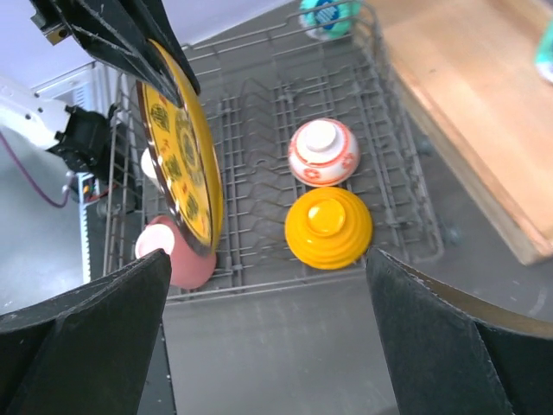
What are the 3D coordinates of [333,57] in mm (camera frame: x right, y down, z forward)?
(105, -279, 615)

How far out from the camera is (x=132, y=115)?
65.4 centimetres

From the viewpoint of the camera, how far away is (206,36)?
714 millimetres

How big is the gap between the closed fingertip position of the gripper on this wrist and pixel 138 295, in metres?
0.06

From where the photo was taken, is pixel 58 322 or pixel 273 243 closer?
pixel 58 322

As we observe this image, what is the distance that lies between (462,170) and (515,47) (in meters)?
0.25

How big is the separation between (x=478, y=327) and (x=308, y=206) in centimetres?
40.7

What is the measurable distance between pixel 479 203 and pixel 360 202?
164 mm

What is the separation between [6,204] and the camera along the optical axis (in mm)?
679

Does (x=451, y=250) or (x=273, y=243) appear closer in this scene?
(x=451, y=250)

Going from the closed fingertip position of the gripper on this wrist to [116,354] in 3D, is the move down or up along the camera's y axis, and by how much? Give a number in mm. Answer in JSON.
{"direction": "down", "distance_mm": 22}

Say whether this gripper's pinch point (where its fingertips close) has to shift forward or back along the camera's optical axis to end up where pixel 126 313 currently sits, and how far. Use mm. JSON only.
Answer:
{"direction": "back", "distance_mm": 46}

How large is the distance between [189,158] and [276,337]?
311mm

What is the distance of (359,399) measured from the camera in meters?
0.43

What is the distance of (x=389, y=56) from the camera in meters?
0.48

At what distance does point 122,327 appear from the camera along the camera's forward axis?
10.1cm

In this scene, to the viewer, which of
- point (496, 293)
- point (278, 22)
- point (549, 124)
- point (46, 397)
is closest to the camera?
point (46, 397)

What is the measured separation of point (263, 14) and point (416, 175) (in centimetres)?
49.5

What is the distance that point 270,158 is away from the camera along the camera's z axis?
1.885 ft

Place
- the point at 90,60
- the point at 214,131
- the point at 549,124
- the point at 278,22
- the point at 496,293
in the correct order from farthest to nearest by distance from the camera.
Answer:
1. the point at 90,60
2. the point at 278,22
3. the point at 214,131
4. the point at 549,124
5. the point at 496,293

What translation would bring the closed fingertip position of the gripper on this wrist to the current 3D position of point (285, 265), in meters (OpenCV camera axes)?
(0.017, 0.063, 0.359)

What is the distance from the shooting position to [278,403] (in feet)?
1.47

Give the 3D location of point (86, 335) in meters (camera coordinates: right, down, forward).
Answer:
(-0.046, 0.031, 0.082)

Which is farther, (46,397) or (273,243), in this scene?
(273,243)

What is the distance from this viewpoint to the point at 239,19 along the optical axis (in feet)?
2.33

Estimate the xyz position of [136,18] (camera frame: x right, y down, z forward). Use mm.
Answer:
(-84, -116, 202)

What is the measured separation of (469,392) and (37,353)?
8.9cm
